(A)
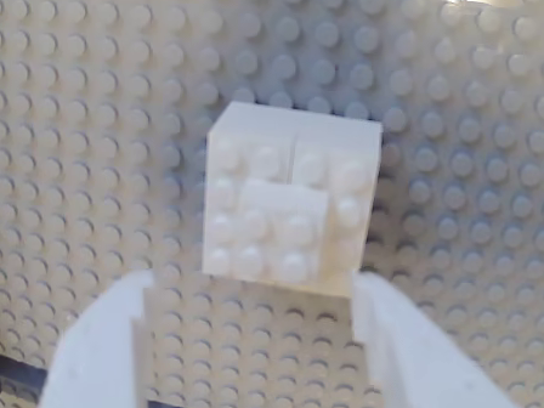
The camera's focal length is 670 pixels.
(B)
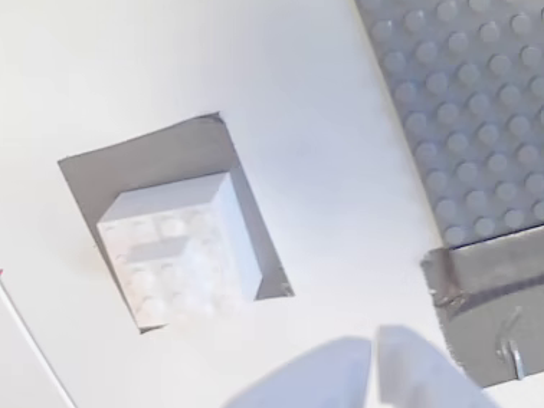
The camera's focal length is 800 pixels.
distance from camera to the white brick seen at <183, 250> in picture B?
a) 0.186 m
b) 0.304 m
a) 0.186 m
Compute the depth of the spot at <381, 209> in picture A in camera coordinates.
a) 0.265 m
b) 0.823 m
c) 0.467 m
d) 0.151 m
d) 0.151 m
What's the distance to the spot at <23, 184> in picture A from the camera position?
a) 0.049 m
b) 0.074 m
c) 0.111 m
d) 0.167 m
d) 0.167 m
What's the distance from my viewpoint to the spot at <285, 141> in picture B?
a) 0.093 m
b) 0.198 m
b) 0.198 m
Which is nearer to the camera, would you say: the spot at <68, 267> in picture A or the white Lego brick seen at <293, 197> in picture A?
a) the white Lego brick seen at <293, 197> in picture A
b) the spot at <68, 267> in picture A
a) the white Lego brick seen at <293, 197> in picture A
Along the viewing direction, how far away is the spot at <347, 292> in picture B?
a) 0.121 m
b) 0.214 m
b) 0.214 m
